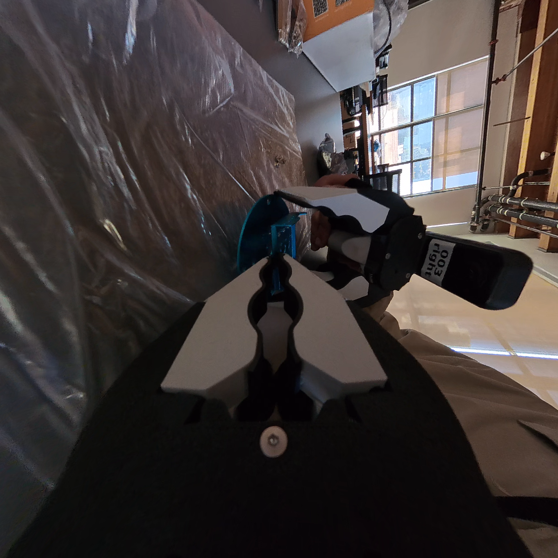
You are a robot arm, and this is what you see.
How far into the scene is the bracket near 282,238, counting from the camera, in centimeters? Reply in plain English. Maybe 14 cm.
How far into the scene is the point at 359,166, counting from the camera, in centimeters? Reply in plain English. Maybe 234 cm.
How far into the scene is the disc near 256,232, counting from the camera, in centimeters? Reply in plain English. Maybe 15 cm.
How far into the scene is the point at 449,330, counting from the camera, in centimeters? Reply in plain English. Maybe 252 cm.
